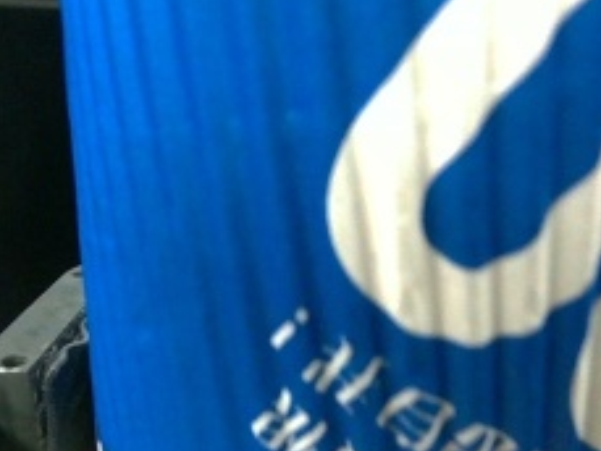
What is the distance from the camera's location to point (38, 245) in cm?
130.0

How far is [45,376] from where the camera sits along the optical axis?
0.066m

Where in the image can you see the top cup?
(397, 253)

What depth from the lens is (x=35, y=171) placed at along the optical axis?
1.244 meters

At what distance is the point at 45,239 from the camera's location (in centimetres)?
130.9

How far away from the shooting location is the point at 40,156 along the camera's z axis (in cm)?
124.3

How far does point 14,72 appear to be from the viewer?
114.2cm
